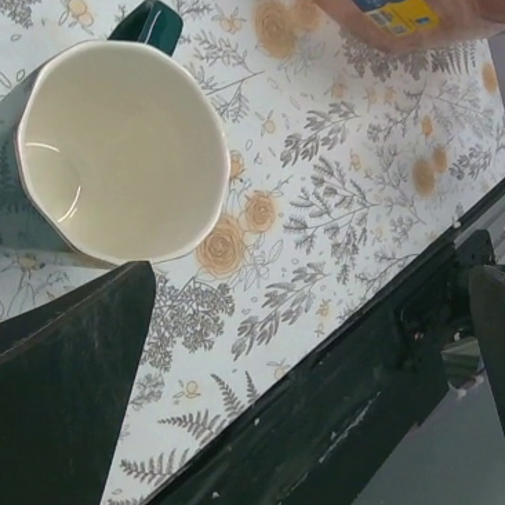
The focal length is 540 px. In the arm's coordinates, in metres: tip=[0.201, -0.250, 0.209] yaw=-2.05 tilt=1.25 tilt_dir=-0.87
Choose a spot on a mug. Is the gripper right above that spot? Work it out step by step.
Mug: pixel (140, 184)
Going straight down, the gripper lands at: (36, 293)
Gap right in the picture ≈ 0.015 m
Gap up in the picture ≈ 0.049 m
Picture right, in the arm's axes = (cos(yaw), sin(yaw)) = (cos(-2.05), sin(-2.05)) = (-0.461, -0.887)
Picture up, in the arm's axes = (-sin(yaw), cos(yaw)) = (0.887, -0.461)
Move = gap right * picture right + gap up * picture up = 0.015 * (-0.461, -0.887) + 0.049 * (0.887, -0.461) = (0.037, -0.036) m
Goal = tip + move = (0.201, -0.250) + (0.037, -0.036) = (0.238, -0.286) m
Length of the move = sqrt(0.037^2 + (-0.036)^2) = 0.052 m
Lined up (within 0.02 m)? 0.052 >= 0.02, so no
